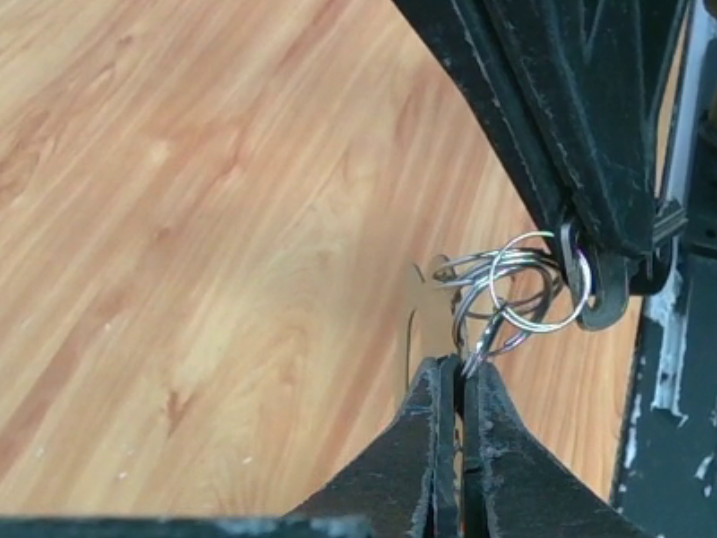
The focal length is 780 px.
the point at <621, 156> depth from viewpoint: 13.7 cm
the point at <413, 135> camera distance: 48.5 cm
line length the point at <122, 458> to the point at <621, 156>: 29.1 cm
